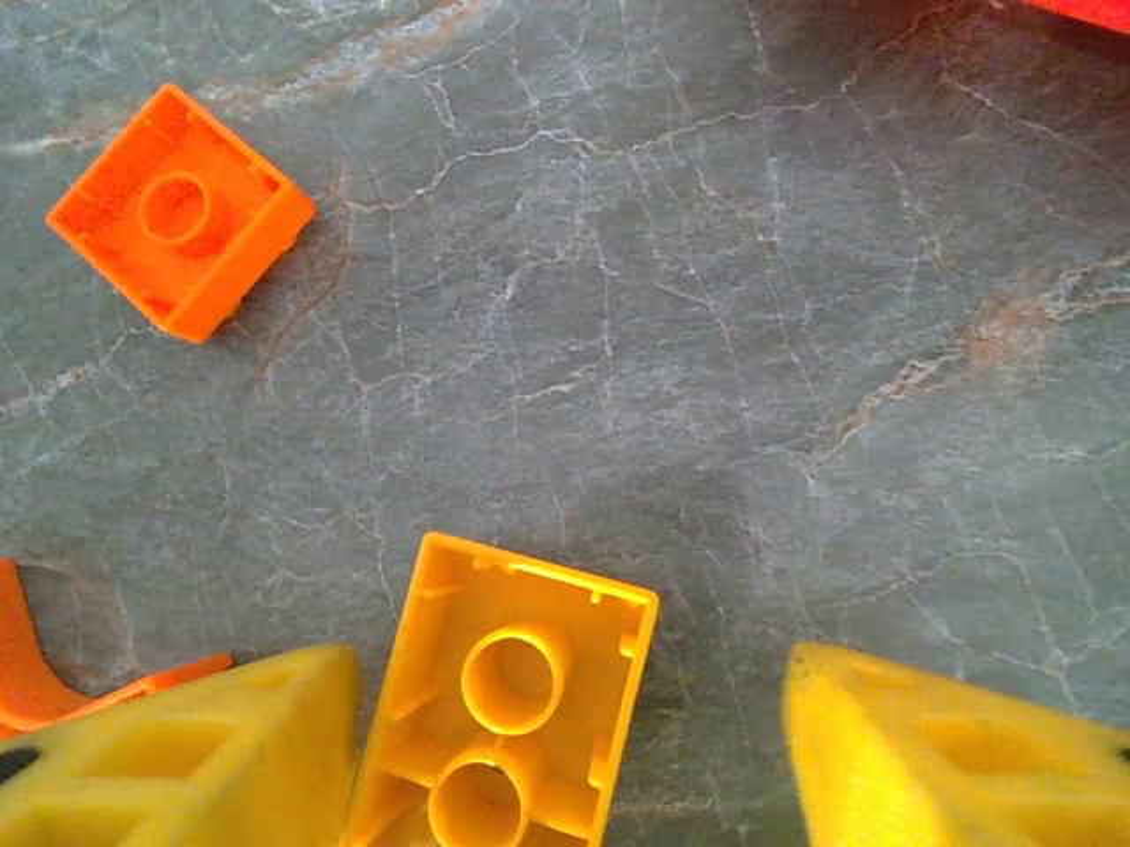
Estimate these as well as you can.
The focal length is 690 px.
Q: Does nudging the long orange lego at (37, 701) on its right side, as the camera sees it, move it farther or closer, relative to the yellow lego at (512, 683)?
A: farther
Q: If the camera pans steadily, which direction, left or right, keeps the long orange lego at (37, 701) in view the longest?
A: left
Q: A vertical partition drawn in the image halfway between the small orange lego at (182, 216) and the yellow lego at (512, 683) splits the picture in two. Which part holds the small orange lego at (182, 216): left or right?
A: left
